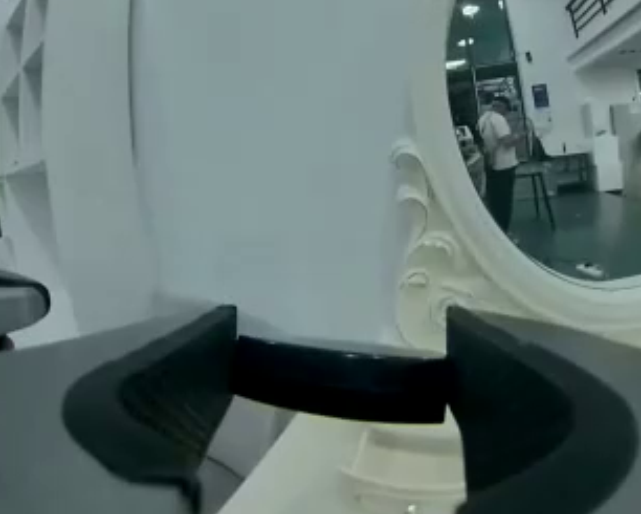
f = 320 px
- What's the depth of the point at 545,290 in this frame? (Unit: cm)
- 36.5 cm
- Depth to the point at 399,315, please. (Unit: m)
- 0.475 m
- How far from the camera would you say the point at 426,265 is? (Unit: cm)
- 43.5 cm
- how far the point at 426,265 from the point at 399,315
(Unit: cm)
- 8.9 cm
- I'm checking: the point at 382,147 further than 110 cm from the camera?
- no
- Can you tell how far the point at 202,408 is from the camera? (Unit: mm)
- 82 mm
